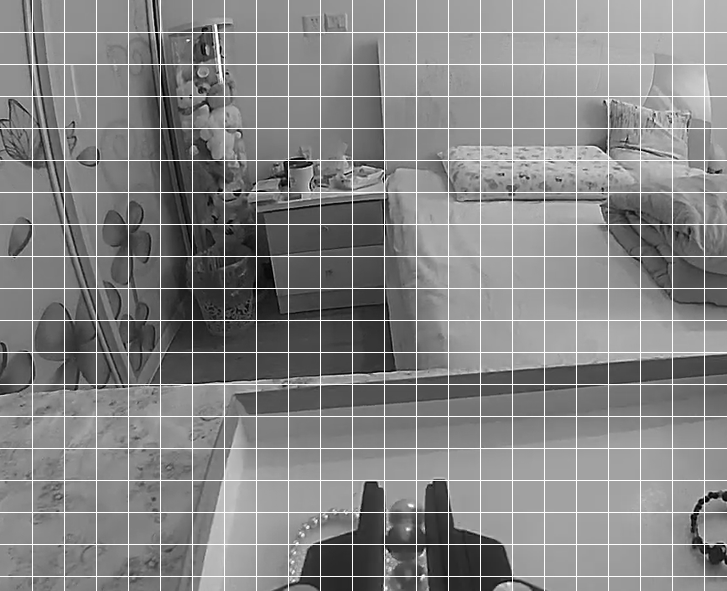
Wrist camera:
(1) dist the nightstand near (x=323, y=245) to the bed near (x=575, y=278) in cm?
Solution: 101.5 cm
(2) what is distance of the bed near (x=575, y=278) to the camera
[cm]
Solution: 115.3 cm
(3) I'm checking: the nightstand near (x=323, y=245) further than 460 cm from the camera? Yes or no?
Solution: No
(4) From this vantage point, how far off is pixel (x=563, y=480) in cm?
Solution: 24.1 cm
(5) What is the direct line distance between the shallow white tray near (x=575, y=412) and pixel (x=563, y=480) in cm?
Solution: 5.5 cm
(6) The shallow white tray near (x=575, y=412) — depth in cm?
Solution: 28.3 cm
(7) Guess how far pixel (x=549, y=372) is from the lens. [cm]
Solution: 28.2 cm
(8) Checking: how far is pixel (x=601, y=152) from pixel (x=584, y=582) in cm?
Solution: 201.0 cm
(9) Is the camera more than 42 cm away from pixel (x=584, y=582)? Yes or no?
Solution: No
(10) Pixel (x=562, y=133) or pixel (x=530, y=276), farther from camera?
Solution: Pixel (x=562, y=133)
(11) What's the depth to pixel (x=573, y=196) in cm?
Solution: 165.8 cm
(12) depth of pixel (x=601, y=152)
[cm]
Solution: 186.2 cm
